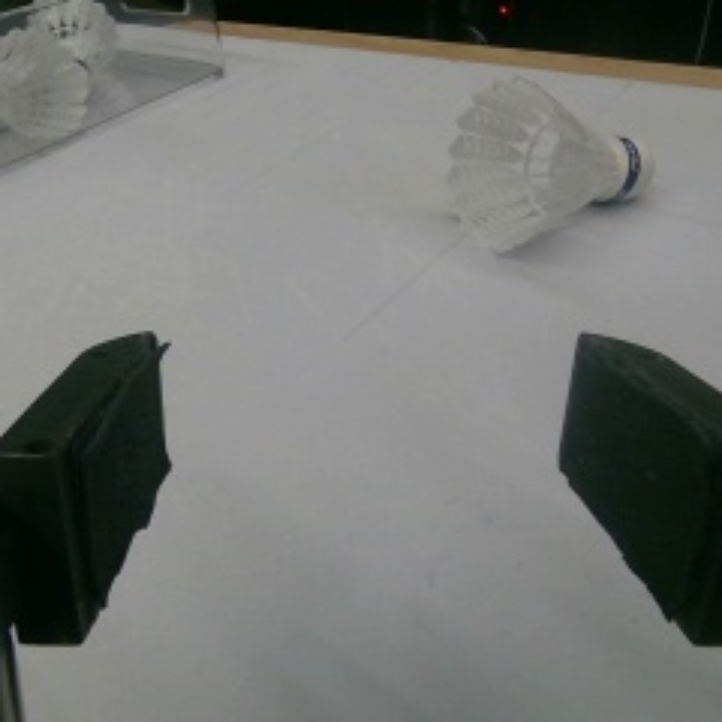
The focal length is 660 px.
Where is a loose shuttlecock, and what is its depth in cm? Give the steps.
Location: (539, 160)
Edges: (504, 82), (565, 220)
Size in the image = √((565 - 504)² + (220 - 82)²) = 151 px
Actual size ≈ 5.5 cm
Distance = focal length · actual size / size in the image = 660 · 5.5 / 151 = 24.0 cm
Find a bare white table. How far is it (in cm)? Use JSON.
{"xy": [308, 452], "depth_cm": 18.6}
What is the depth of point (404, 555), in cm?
15.7
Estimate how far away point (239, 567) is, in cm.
16.0
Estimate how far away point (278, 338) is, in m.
0.23
